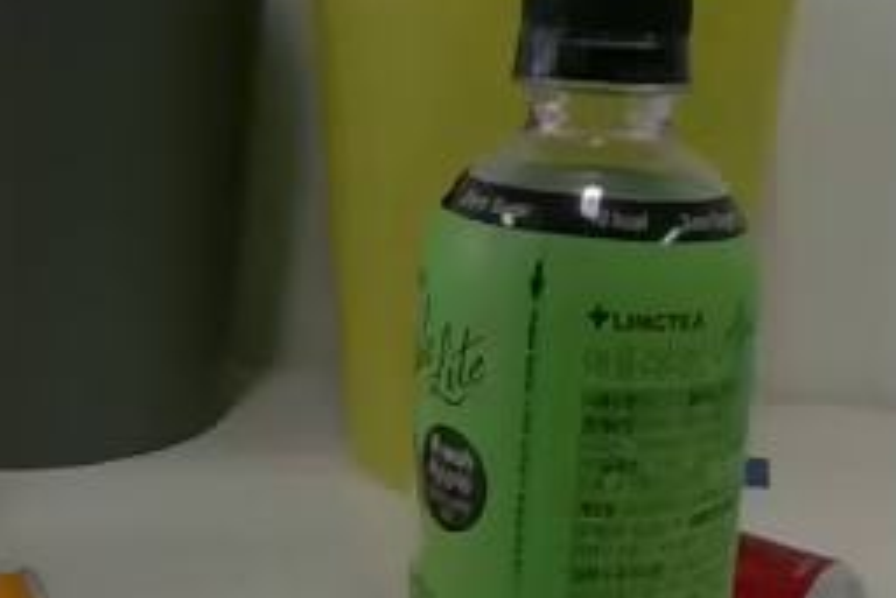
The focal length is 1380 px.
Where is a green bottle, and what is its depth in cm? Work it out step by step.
Location: (575, 578)
Endpoints: (417, 492), (739, 507)
Span in the image = √((739 − 417)² + (507 − 492)²) = 322 px
Physical span ≈ 5.9 cm
Depth = focal length × physical span / span in the image = 1380 × 5.9 / 322 = 25.3 cm
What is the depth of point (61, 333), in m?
0.527
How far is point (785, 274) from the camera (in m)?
0.677
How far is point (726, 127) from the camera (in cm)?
51.4
